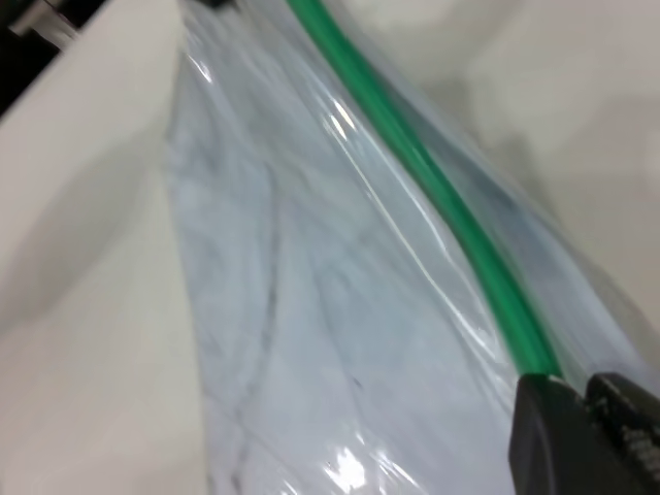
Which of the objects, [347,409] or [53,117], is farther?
[53,117]

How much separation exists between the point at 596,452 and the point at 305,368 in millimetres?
190

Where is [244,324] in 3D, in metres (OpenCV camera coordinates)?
(-0.039, 0.036, 0.312)

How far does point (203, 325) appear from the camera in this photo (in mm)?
328

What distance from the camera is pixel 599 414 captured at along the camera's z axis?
110 millimetres

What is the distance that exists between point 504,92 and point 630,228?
89 millimetres

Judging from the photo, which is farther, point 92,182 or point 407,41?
point 92,182

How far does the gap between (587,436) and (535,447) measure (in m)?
0.012

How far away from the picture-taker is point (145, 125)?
1.466 ft

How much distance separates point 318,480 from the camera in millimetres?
255

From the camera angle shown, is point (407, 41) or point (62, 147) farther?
point (62, 147)

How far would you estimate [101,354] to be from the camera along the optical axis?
36.8 cm

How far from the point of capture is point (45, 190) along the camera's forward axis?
496 mm

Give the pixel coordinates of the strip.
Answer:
(443, 196)

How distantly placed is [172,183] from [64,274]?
0.106m

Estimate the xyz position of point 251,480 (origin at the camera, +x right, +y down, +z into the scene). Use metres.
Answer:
(-0.032, 0.099, 0.273)

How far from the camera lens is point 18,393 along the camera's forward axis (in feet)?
1.317

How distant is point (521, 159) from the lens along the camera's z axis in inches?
10.08
